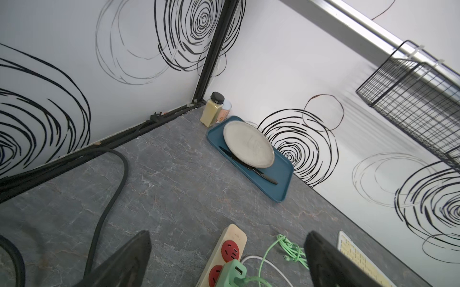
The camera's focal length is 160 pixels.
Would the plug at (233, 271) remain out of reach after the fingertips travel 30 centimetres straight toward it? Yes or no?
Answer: no
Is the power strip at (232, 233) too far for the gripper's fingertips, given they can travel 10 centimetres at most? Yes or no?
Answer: yes
